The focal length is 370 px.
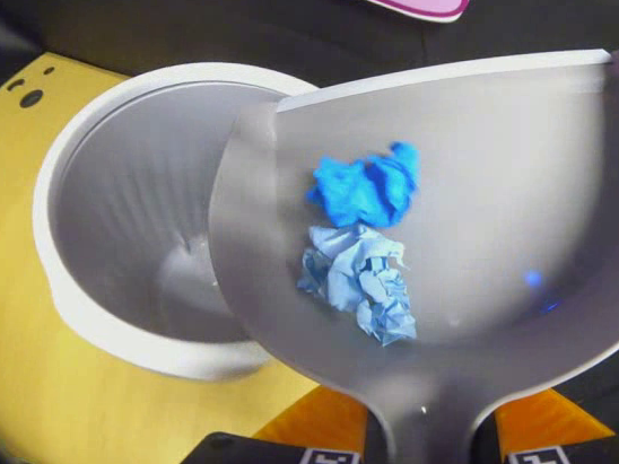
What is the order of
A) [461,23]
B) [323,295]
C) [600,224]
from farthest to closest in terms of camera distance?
[461,23], [323,295], [600,224]

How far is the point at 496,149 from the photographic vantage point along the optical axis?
13.2 cm

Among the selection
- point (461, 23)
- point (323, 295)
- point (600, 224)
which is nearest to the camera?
point (600, 224)

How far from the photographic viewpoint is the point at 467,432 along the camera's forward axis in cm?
8.5

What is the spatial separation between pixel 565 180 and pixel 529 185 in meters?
0.02

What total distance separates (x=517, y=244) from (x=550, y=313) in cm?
3.5

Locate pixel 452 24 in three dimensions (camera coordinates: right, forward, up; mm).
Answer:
(107, 240, 200)

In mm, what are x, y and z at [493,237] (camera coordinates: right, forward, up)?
(73, 131, -3)

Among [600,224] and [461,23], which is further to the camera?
[461,23]

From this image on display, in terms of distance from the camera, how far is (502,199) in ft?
0.43

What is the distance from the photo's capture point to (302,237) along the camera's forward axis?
17.1 centimetres

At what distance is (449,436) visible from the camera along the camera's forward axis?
3.45 inches

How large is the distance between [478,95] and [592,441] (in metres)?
0.15

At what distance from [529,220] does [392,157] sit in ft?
0.22

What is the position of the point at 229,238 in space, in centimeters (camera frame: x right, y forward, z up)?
(-3.5, 15.6, -0.4)

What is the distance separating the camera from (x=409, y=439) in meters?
0.09

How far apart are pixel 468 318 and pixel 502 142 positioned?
8.6 centimetres

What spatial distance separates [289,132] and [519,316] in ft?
0.48

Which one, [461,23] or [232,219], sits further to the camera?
[461,23]

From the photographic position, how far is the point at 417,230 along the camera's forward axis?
0.15 m

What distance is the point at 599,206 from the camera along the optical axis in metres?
0.11

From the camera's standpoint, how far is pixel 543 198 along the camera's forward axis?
0.12 meters

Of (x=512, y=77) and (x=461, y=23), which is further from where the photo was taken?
(x=461, y=23)
